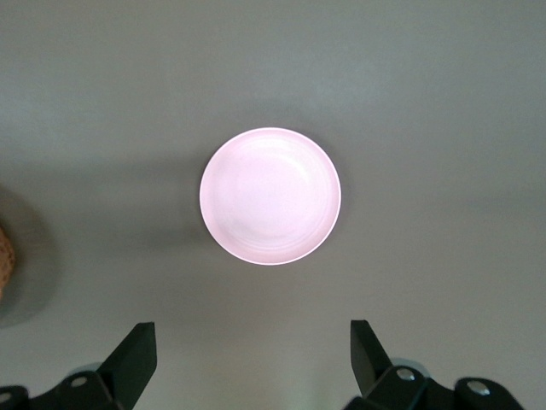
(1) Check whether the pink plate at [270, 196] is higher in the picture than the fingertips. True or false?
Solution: true
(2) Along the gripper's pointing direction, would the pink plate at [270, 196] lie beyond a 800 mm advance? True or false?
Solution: false
